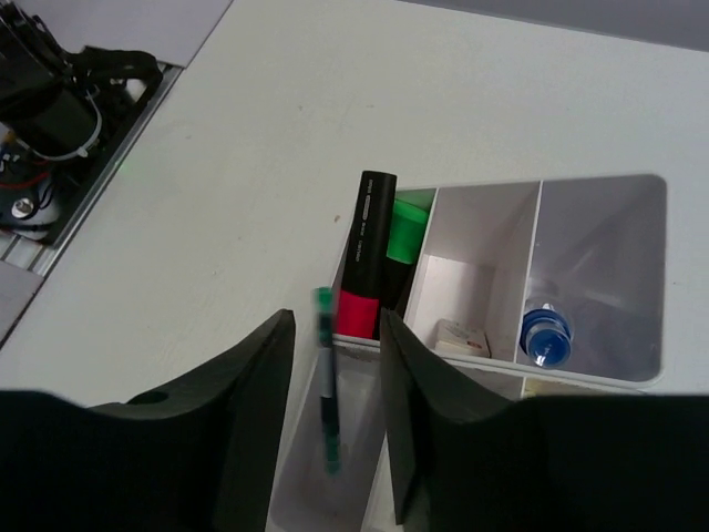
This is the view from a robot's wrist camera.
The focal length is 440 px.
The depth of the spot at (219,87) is 41.2cm.
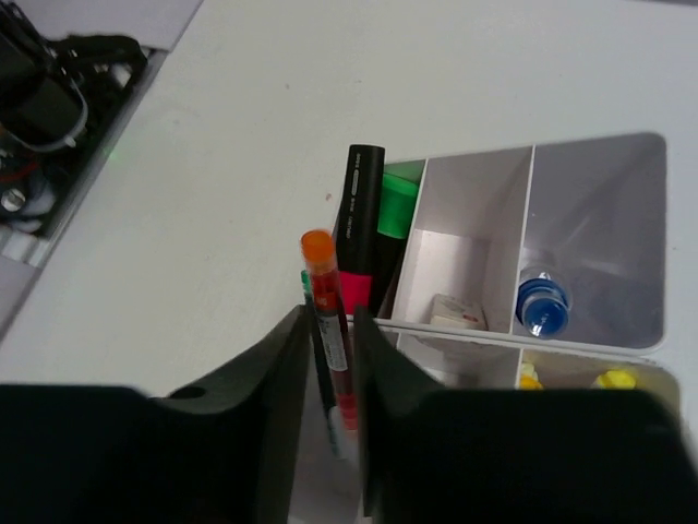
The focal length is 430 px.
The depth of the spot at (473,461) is 3.8cm.
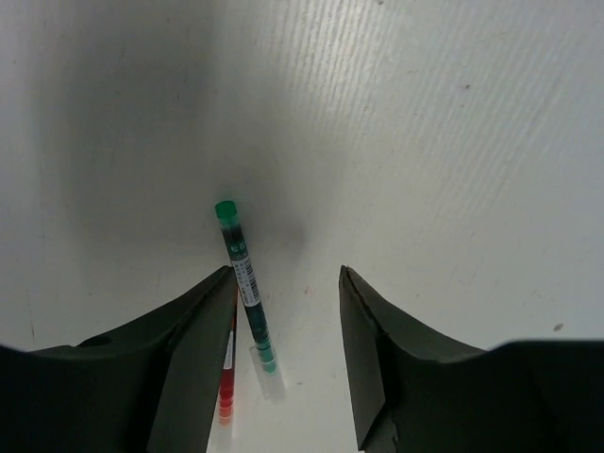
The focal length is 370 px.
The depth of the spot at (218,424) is 25.7cm.
